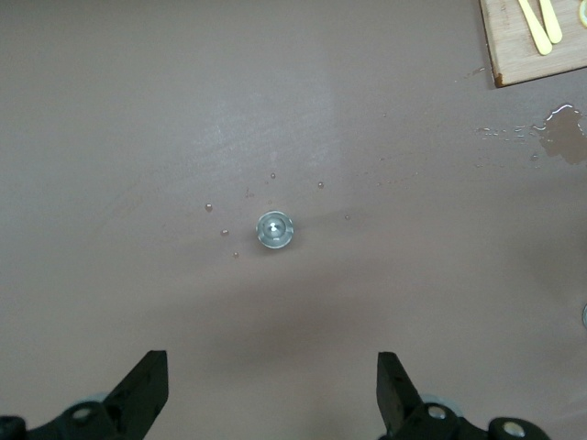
Length of the straight line joining point (x=199, y=33) and point (x=43, y=353)?
A) 10.2 in B) 22.0 in C) 4.8 in
=> B
how far is point (x=53, y=138) from point (x=445, y=27) in real life
A) 14.3 in B) 25.3 in C) 44.8 in D) 8.1 in
=> B
Can you measure point (x=331, y=162) to point (x=508, y=362)?
A) 32.9 in B) 19.1 in
=> B
Given point (x=508, y=362) and point (x=53, y=138), return the one closer to the camera.
A) point (x=508, y=362) B) point (x=53, y=138)
=> B
distance from camera to point (x=240, y=403)?
A) 16.5 in B) 33.6 in C) 23.5 in D) 47.9 in
=> C
What is the depth value of point (x=445, y=27)?
A) 11.8 in B) 22.7 in
=> B
